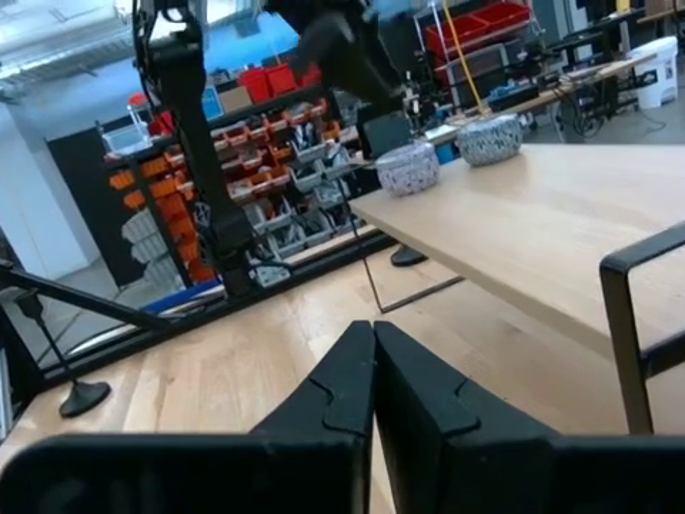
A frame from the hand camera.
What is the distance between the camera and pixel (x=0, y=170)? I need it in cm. 419.9 centimetres
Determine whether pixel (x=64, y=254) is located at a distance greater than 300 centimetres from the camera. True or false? True
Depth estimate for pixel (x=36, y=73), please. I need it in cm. 409.8 centimetres
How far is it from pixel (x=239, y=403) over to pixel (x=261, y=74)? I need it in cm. 222.9 centimetres
